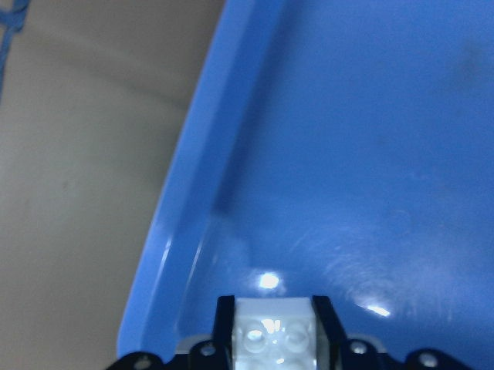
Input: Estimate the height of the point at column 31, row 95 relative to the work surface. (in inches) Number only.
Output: 0.0
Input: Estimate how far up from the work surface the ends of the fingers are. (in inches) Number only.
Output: 1.3
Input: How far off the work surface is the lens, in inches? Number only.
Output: 7.3
